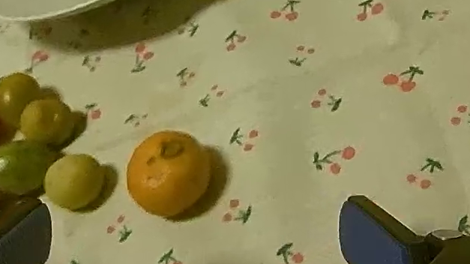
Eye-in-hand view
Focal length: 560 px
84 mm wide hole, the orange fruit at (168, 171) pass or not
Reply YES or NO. YES
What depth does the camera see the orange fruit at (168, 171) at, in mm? 216 mm
